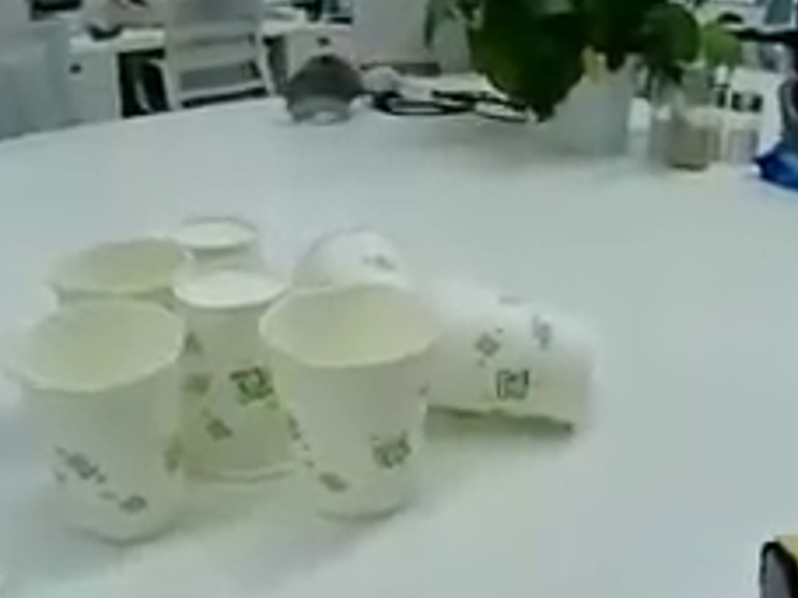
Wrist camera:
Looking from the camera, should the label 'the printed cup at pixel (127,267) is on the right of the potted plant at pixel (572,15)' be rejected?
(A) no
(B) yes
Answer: B
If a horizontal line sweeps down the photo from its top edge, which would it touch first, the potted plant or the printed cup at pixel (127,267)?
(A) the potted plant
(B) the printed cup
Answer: A
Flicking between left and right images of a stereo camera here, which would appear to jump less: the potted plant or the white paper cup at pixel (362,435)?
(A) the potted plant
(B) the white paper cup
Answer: A
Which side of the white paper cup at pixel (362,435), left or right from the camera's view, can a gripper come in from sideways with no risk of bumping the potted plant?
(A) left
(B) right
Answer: A
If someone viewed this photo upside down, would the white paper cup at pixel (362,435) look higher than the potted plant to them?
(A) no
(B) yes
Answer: B
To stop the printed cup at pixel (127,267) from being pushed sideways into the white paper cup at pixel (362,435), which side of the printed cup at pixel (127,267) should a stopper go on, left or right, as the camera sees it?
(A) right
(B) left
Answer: A
